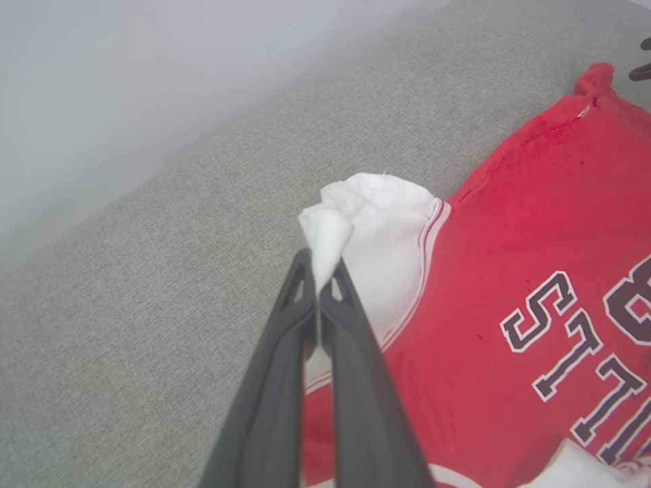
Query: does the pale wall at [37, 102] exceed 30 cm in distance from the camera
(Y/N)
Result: Y
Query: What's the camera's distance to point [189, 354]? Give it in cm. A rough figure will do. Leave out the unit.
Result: 23
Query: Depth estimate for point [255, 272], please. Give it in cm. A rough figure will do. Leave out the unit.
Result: 26
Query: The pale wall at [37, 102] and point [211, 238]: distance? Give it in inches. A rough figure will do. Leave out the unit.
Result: 11
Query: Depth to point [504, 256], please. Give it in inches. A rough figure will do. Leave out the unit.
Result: 10
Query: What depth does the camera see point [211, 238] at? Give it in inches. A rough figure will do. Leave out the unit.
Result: 11
